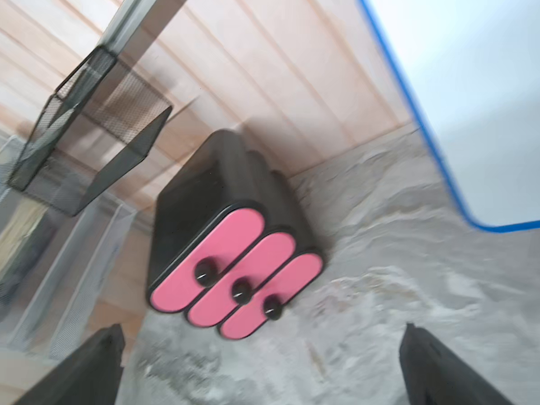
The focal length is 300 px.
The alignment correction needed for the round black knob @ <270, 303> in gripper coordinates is 0.007 m to the right and 0.258 m down.
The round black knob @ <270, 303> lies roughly 0.353 m from the fingertips.
